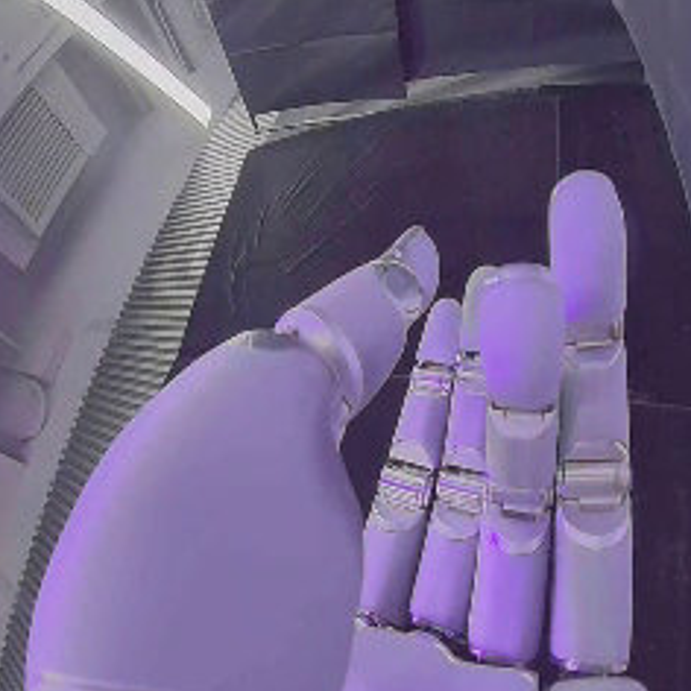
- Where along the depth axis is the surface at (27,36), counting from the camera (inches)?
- About 47.9 inches
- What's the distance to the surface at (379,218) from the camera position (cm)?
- About 104.3 centimetres
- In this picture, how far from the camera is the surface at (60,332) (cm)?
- About 139.2 centimetres
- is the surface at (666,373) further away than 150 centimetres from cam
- No
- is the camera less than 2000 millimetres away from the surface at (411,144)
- Yes
